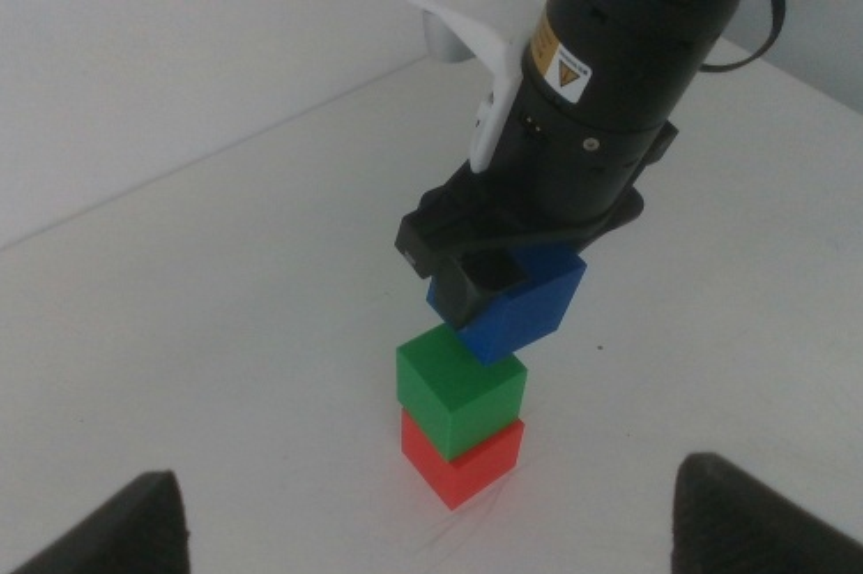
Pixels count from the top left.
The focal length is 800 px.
The Euclidean distance from the gripper fingertips to the small matte green cube at <458, 394> is 0.28 m.
The left/right gap between the gripper fingers and the small matte bright-red cube at <458, 477> measures 0.02 m to the right.
Ignoring sideways offset, the small matte bright-red cube at <458, 477> is ahead of the fingertips along the tool axis by 0.28 m.
